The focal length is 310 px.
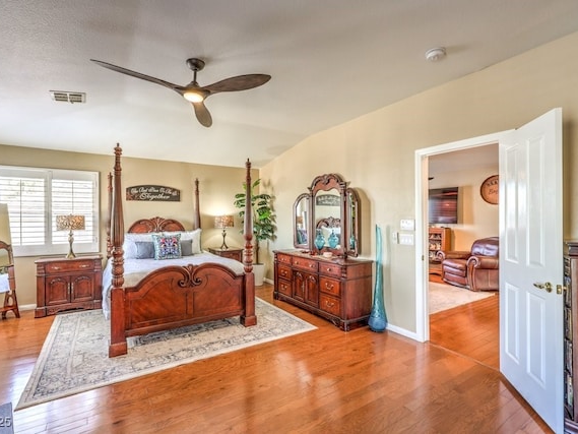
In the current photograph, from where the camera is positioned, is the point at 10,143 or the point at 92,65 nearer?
the point at 92,65

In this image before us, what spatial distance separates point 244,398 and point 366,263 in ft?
7.48

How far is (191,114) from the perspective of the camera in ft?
13.1

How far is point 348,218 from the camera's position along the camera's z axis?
166 inches

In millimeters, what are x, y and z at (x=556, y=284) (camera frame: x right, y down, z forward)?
(1765, 444, 2089)

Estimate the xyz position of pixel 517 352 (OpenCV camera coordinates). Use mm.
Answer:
(1856, 1100, 2558)

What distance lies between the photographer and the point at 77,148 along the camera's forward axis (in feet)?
15.7

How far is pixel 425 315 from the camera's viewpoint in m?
3.53

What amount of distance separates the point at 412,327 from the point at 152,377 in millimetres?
2810

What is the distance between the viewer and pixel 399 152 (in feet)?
12.3

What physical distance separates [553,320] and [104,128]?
5.18 m

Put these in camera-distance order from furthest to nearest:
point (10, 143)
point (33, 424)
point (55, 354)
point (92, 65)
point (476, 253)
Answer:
1. point (476, 253)
2. point (10, 143)
3. point (55, 354)
4. point (92, 65)
5. point (33, 424)

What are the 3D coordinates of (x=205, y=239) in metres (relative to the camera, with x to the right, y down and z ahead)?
(-1.69, 0.45, 6.12)

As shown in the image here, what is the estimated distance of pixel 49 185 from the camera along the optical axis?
15.4ft

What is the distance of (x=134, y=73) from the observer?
2.17m

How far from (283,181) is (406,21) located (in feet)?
12.9

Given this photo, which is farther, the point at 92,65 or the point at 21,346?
the point at 21,346

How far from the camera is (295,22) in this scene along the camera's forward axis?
218 cm

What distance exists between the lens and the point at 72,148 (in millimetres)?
4756

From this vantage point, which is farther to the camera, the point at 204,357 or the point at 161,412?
the point at 204,357

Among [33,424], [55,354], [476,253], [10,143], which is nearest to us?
[33,424]

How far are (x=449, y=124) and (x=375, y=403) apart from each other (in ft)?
9.02

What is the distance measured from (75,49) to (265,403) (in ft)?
10.3
